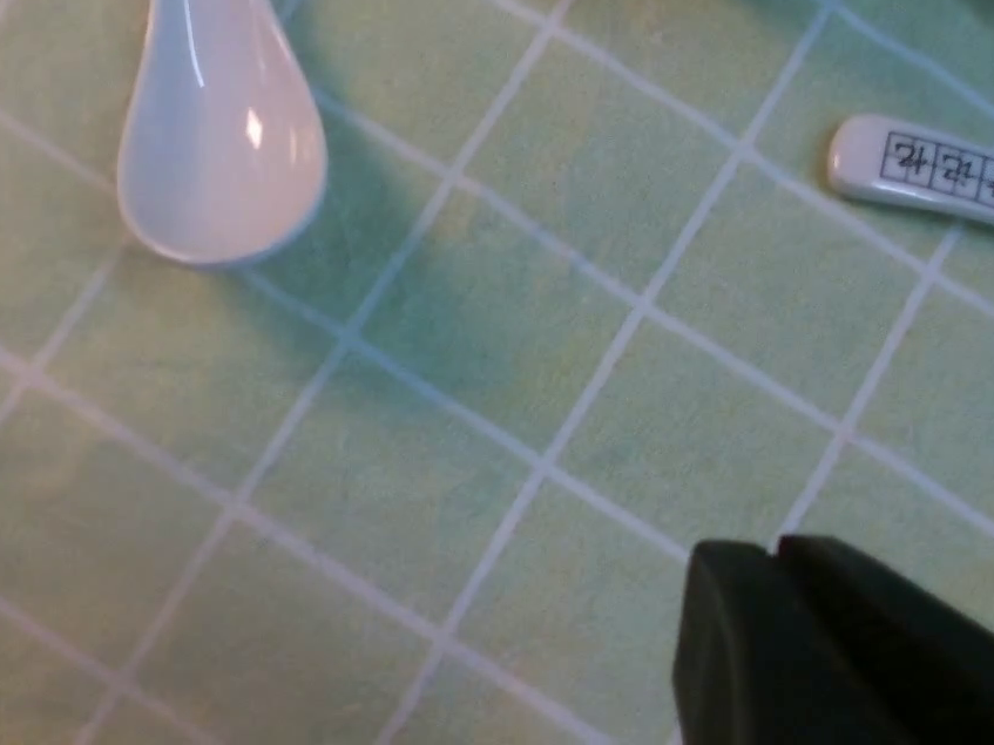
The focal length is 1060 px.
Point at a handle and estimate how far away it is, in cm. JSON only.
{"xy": [901, 166], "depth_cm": 20.3}
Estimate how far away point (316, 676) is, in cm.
19.3
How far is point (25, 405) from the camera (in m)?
0.195
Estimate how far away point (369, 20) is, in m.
0.207
